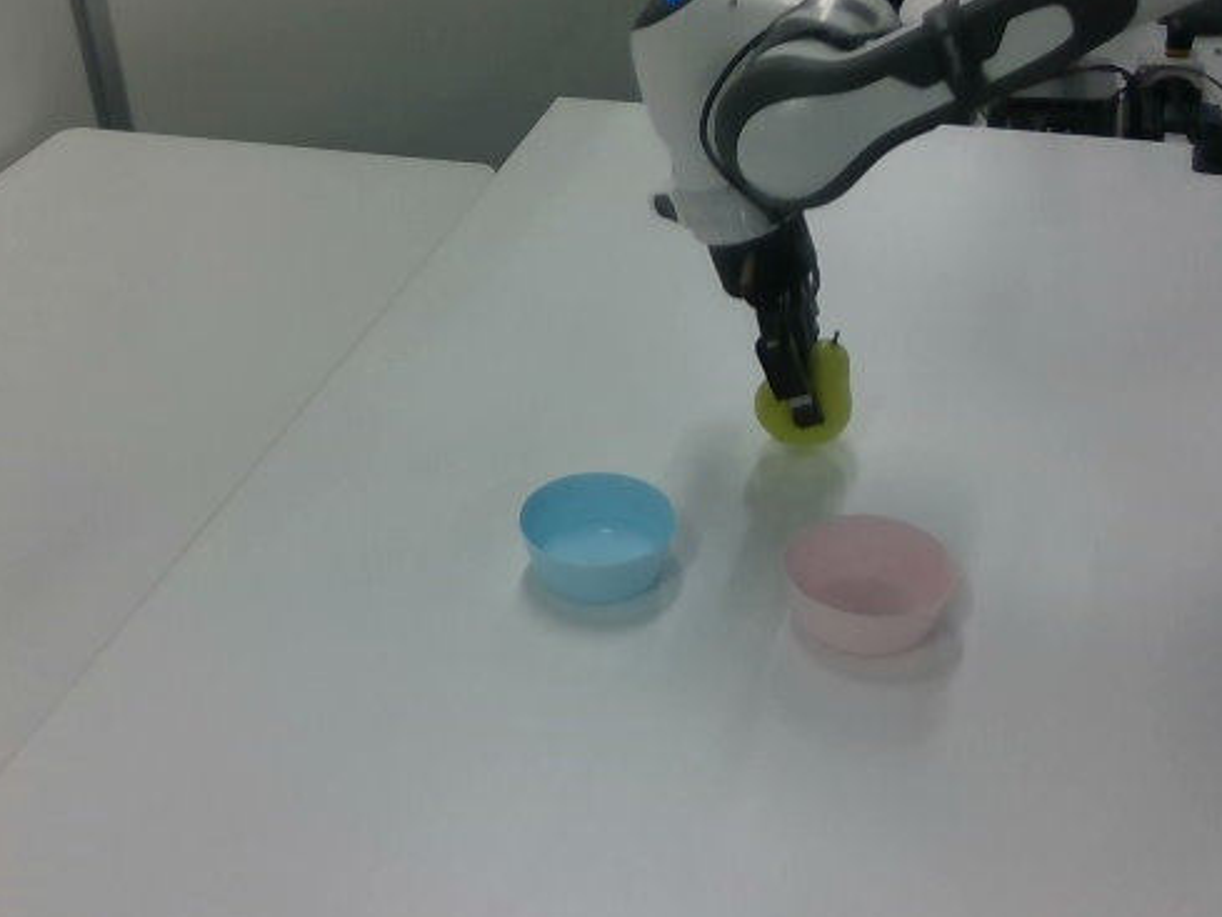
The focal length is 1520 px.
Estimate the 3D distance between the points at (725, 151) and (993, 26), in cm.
17.9
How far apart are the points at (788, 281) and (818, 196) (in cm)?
16.0
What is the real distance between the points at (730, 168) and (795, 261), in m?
0.16
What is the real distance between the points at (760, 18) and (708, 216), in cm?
14.6
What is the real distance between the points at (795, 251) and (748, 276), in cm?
3.9
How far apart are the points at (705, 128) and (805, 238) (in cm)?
13.1
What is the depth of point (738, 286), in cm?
115.3
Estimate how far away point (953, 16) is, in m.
0.90
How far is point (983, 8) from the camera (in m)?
0.89
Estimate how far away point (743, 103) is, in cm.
96.5
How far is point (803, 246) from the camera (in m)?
1.14
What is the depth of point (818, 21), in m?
1.00
